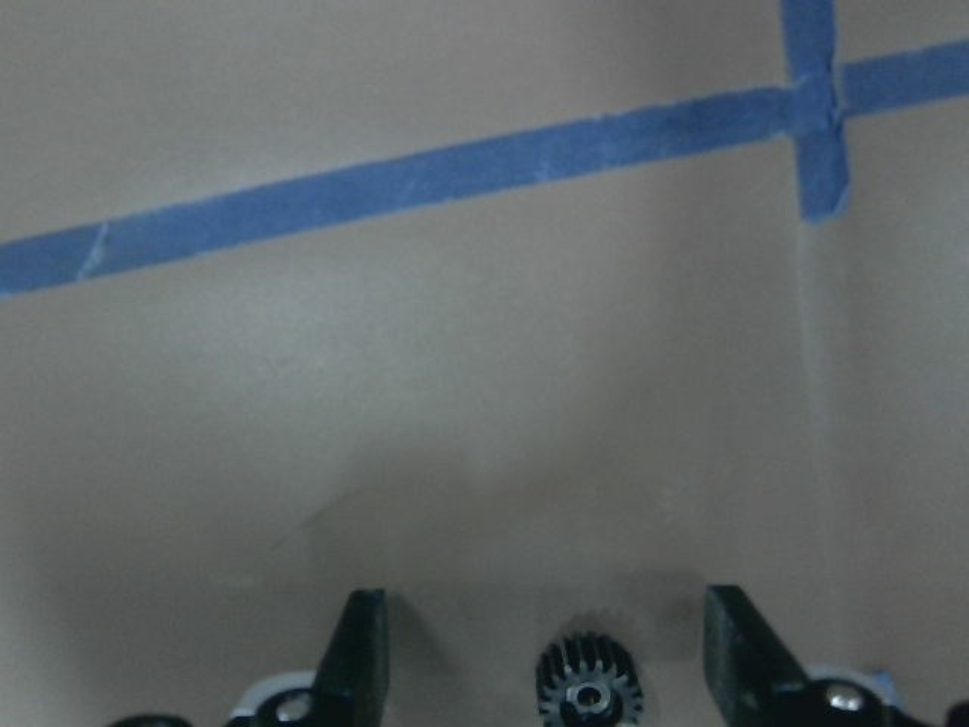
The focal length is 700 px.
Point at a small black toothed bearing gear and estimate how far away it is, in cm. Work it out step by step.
Position in the image: (586, 682)
Endpoints: (536, 680), (636, 680)
Size in the image = 636 - 536 = 100 px
Physical size ≈ 2.1 cm
Depth = focal length × physical size / size in the image = 700 × 2.1 / 100 = 14.7 cm
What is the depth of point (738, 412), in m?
0.144
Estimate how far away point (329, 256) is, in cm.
13.7
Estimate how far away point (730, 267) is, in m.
0.138
